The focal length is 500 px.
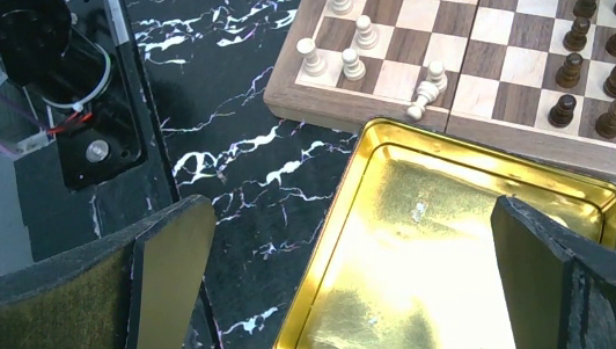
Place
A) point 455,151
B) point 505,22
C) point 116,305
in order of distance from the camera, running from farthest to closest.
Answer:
point 505,22 > point 455,151 > point 116,305

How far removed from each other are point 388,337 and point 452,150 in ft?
0.43

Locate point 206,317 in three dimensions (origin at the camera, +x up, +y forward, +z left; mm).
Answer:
(-102, 379, 71)

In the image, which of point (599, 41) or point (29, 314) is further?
point (599, 41)

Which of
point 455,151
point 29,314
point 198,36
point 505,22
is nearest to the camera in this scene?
point 29,314

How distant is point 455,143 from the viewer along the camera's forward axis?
1.037 feet

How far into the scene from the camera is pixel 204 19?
1.538ft

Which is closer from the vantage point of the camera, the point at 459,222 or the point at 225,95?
the point at 459,222

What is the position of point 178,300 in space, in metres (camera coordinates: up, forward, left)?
(-0.031, 0.130, 0.031)

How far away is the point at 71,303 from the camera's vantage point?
86mm

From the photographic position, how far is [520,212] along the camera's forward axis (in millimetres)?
120

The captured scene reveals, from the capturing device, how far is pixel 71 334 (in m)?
0.09

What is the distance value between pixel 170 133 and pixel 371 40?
0.605 ft

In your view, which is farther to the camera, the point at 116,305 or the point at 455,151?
the point at 455,151

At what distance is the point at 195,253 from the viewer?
0.14m

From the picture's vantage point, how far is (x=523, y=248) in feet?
0.37

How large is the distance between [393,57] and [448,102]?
0.06 meters

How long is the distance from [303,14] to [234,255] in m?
0.20

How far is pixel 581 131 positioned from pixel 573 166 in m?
0.03

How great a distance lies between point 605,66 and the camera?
32.7cm

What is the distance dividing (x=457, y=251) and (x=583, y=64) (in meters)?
0.16

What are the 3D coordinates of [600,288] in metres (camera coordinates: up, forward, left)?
(-0.018, 0.076, -0.047)

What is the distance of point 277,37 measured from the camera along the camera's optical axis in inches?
17.35
